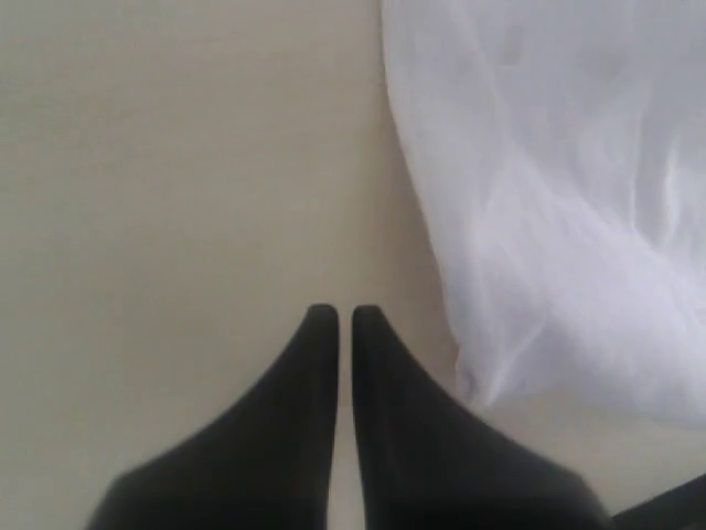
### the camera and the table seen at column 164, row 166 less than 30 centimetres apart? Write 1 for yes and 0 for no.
1

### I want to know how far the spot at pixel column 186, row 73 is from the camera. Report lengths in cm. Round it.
13 centimetres

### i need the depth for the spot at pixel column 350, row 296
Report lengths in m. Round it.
0.16 metres

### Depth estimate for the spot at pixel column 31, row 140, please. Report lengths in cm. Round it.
12 centimetres

